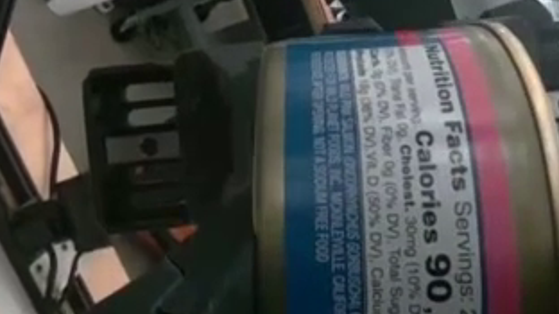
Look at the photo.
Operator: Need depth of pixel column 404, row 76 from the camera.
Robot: Approximately 8.8 centimeters.
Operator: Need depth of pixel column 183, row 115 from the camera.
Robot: Approximately 20.1 centimeters.
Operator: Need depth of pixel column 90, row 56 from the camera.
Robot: Approximately 257.8 centimeters.
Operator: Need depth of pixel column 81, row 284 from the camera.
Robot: Approximately 81.4 centimeters.
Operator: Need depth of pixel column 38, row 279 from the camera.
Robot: Approximately 74.5 centimeters.
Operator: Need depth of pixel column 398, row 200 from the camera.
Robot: Approximately 7.9 centimeters.
